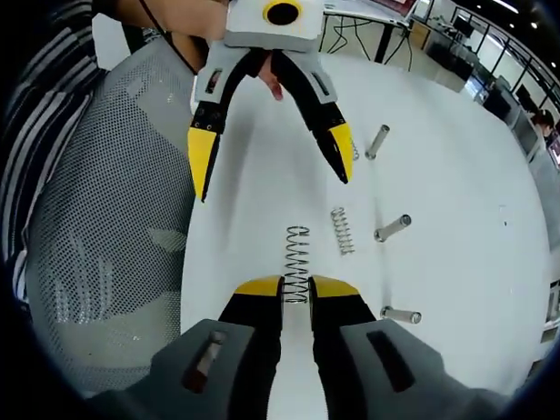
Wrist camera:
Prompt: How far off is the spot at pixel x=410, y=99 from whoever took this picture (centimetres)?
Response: 31.8 centimetres.

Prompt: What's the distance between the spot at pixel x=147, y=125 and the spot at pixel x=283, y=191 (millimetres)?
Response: I'd say 185 millimetres.

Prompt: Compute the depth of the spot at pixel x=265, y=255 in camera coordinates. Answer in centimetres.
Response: It's about 19.1 centimetres away.

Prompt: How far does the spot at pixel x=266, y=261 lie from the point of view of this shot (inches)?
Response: 7.4 inches, roughly.

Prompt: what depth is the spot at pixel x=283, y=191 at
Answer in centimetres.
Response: It's roughly 22.1 centimetres from the lens.

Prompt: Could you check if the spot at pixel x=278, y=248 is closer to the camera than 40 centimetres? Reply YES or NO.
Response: YES

